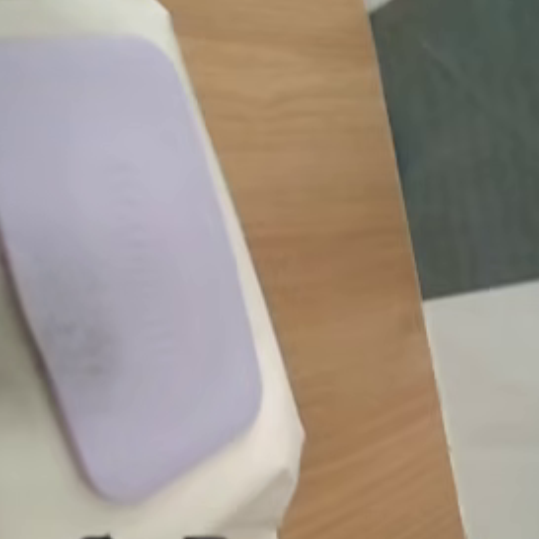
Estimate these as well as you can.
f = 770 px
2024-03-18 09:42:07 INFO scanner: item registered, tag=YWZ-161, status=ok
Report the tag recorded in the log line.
The recorded tag is YWZ-161.
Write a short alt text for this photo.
Pale purple rounded object near wooden edge
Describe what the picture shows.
A flat, pale purple object with rounded corners lies on a creased off-white material on a wood-grain surface, with dark grey and whitish areas beyond its edge.
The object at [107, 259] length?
11.5 cm.
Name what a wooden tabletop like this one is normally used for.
Placing things on
